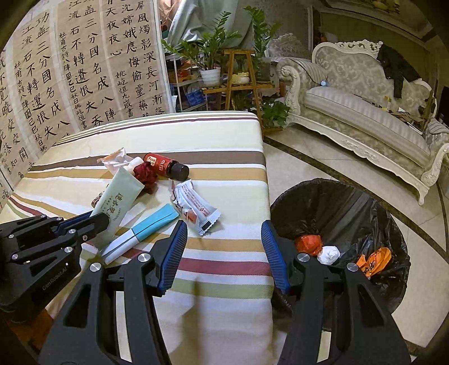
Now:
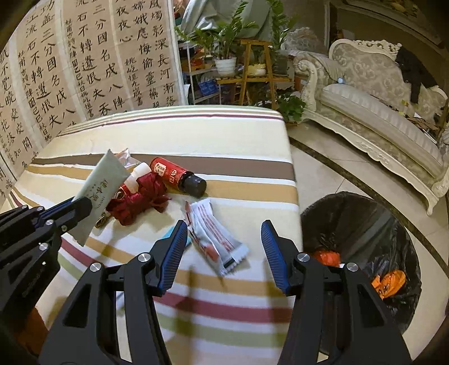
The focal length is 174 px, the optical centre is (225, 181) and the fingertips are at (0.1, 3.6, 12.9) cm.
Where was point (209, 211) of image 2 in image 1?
[190, 187]
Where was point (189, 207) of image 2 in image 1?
[174, 186]
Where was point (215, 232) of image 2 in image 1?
[195, 201]
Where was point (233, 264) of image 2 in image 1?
[209, 225]
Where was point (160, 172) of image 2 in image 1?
[152, 162]
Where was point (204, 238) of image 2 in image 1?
[185, 206]
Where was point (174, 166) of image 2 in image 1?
[162, 157]
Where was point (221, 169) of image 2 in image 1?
[202, 159]
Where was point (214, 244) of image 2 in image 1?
[194, 210]
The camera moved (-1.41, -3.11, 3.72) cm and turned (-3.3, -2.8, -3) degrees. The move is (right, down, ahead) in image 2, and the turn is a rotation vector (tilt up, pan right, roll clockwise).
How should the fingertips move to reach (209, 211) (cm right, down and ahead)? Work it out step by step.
Match in image 1: (190, 187)
Lens distortion: small
With the camera's turn undone = (190, 187) rotated by (3.3, 2.8, 3) degrees = (199, 175)
Shift in y = 175 - 211 = -36 px
Pixels from centre = 175 - 181 = -6 px
Depth = (focal length * move down - pixels from centre * move ahead) / shift = (174 * (-3.11) - (-6) * 3.72) / (-36) = (-541.14 - (-22.32)) / (-36) = -518.82 / (-36) = 14.4 cm
Right of the camera = (x - centre x) * depth / focal length = (209 - 225) * 14.4 / 174 = -1.3 cm
Down from the camera = (y - centre y) * depth / focal length = (211 - 181) * 14.4 / 174 = 2.5 cm
From the fingertips = (right, down, depth) - fingertips = (-1.3, 2.5, 14.4) - (0.1, 3.6, 12.9) = (-1.4, -1.1, 1.5) cm
Would the fingertips close on that exact spot? no
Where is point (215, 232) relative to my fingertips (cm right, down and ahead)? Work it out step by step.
Match in image 1: (195, 201)
Lens distortion: small
With the camera's turn undone = (195, 201) rotated by (3.3, 2.8, 3) degrees = (203, 189)
Shift in y = 189 - 232 = -43 px
Pixels from centre = 189 - 181 = 8 px
Depth = (focal length * move down - pixels from centre * move ahead) / shift = (174 * (-3.11) - 8 * 3.72) / (-43) = (-541.14 - 29.76) / (-43) = -570.9 / (-43) = 13.3 cm
Right of the camera = (x - centre x) * depth / focal length = (215 - 225) * 13.3 / 174 = -0.8 cm
Down from the camera = (y - centre y) * depth / focal length = (232 - 181) * 13.3 / 174 = 3.9 cm
From the fingertips = (right, down, depth) - fingertips = (-0.8, 3.9, 13.3) - (0.1, 3.6, 12.9) = (-0.9, 0.3, 0.4) cm
Would the fingertips close on that exact spot? yes
